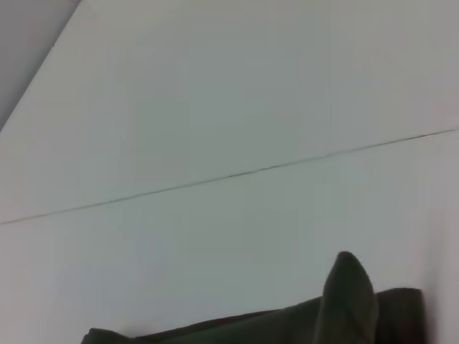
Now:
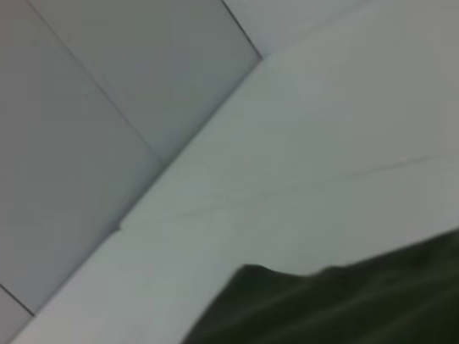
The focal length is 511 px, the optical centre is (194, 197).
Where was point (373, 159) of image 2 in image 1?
[222, 164]
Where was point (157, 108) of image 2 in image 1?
out of view
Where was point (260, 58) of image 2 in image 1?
out of view
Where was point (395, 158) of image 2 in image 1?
[244, 165]
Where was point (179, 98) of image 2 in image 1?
out of view
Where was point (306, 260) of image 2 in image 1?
[164, 303]
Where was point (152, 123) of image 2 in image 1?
out of view
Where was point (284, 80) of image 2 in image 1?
[111, 35]
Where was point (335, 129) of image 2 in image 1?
[176, 115]
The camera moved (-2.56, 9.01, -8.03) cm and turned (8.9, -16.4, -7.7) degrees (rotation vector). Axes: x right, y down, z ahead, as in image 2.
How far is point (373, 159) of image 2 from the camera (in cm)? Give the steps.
In image 1: (222, 164)
Lens distortion: small
Corrected for the turn = (222, 164) rotated by (-8.9, 16.4, 7.7) degrees = (374, 259)
Shift in y = 259 - 159 = 100 px
Pixels from centre = 259 - 197 = 62 px
Depth = (focal length * move down - pixels from centre * move ahead) / shift = (511 * 9.01 - 62 * (-8.03)) / 100 = (4604.11 - (-497.86)) / 100 = 5101.97 / 100 = 51.0 cm
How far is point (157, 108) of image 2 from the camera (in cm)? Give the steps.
In image 1: out of view, so can't triangulate
Estimated depth: about 106.9 cm
